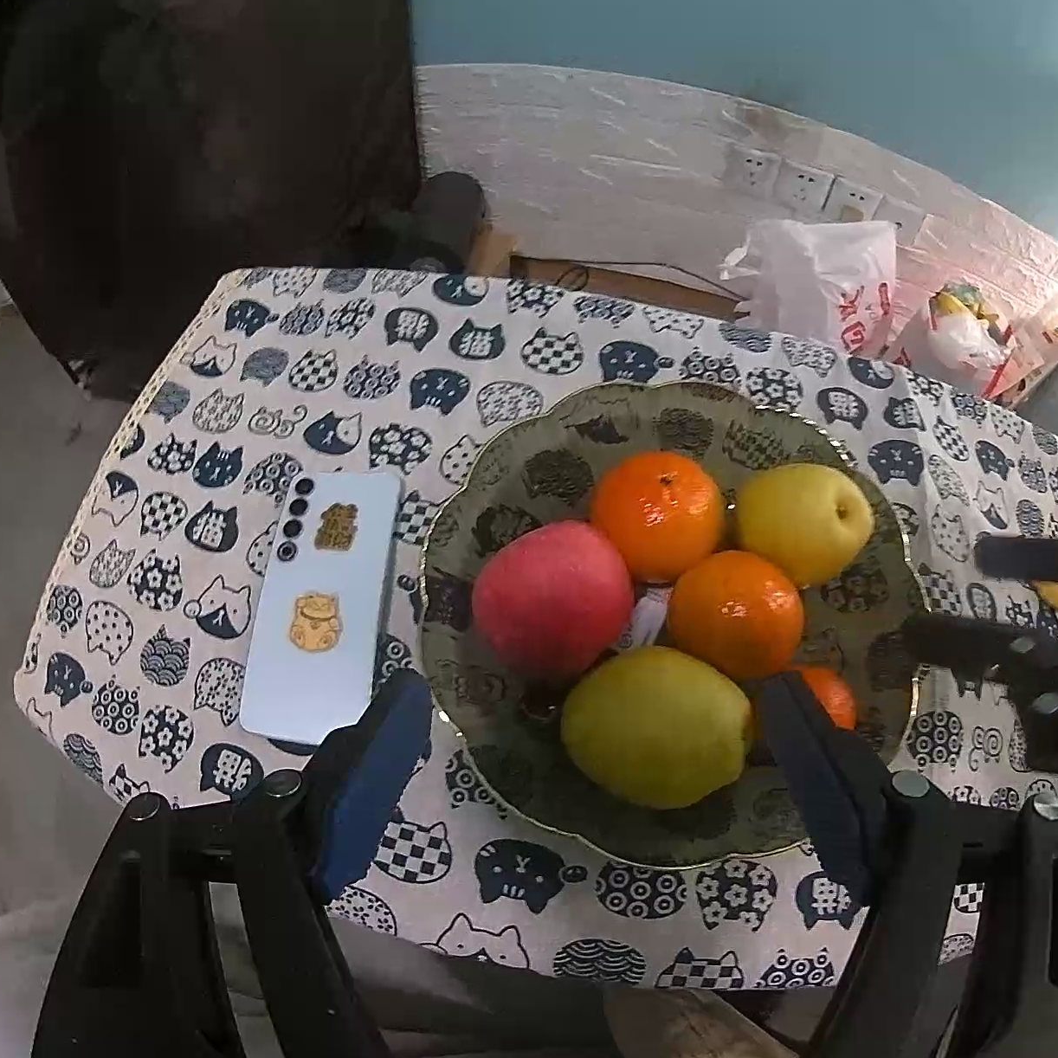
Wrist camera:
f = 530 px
Looking at the image, the fruit bowl @ (537, 471) is positioned relative to the phone in this vertical direction: up.
The phone lies, in relation to the red apple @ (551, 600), on the left side of it in the image.
With respect to the phone, the fruit bowl @ (537, 471) is positioned to the right in the frame.
With the small orange @ (835, 690) as the reference, the phone lies to the left in the picture.
Toward the small orange @ (835, 690), the fruit bowl @ (537, 471) must move in the image in this vertical direction: down.
